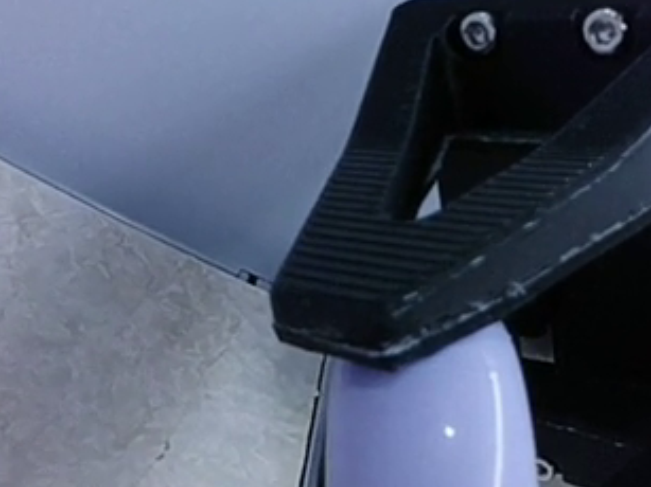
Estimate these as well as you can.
depth of the surface at column 323, row 22
1: 26.7 inches 2: 105.7 inches 3: 53.1 inches
-> 1: 26.7 inches
Does the surface at column 109, row 447 lie beyond 40 inches of the camera?
1: Yes 2: No
-> 2: No
From the camera, how far is the surface at column 543, row 437?
1: 12.2 inches 2: 1.3 inches 3: 5.8 inches 4: 2.8 inches
-> 3: 5.8 inches
The surface at column 149, row 473 is how far from the camera?
1: 10.3 inches 2: 18.4 inches
-> 2: 18.4 inches
The surface at column 49, row 140 farther than the surface at column 223, row 339 by?
1: 5.3 inches 2: 11.0 inches
-> 1: 5.3 inches
Q: distance between the surface at column 403, row 481 and the surface at column 223, row 339?
1: 14.7 inches 2: 22.6 inches 3: 9.6 inches
-> 2: 22.6 inches
Find the depth of the surface at column 403, row 481.
1: 3.8 inches 2: 2.5 inches
-> 2: 2.5 inches
